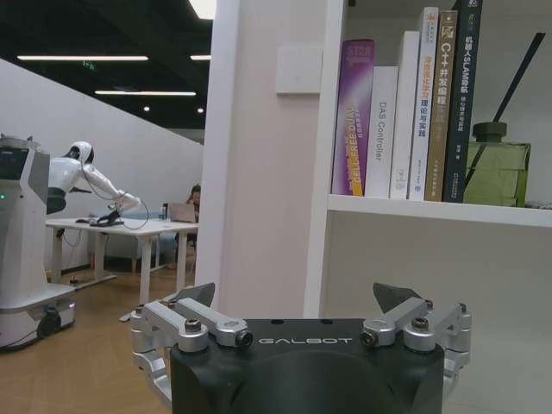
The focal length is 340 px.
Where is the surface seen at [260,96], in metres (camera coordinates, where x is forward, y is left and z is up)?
(0.655, 0.026, 0.223)

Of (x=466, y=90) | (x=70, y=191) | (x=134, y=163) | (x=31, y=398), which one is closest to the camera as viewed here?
(x=466, y=90)

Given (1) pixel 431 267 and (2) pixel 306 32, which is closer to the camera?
(1) pixel 431 267

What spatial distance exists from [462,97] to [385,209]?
17.1cm

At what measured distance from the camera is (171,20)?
5.34 meters

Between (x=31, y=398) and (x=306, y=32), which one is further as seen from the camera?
(x=31, y=398)

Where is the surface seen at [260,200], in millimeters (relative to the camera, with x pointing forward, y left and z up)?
(661, 28, 20)

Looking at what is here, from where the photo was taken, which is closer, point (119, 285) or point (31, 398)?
point (31, 398)

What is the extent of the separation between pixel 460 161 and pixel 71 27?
23.115 feet

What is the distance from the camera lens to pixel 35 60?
6.49m

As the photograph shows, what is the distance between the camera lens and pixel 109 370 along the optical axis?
198.7 cm

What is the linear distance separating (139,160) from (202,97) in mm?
1934

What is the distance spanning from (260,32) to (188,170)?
560.3 cm

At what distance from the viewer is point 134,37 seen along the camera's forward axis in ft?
17.00

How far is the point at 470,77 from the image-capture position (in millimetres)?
403

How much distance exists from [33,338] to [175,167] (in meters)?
3.81

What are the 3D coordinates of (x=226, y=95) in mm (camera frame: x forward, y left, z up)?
(655, 93, 224)

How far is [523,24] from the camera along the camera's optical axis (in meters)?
0.55

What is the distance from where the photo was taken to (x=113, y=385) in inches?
72.17

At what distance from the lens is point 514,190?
1.467 feet

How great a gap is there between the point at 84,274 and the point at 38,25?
438.3cm

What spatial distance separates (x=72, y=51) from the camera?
599.3cm

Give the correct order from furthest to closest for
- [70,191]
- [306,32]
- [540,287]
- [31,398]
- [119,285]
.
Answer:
[119,285]
[70,191]
[31,398]
[306,32]
[540,287]
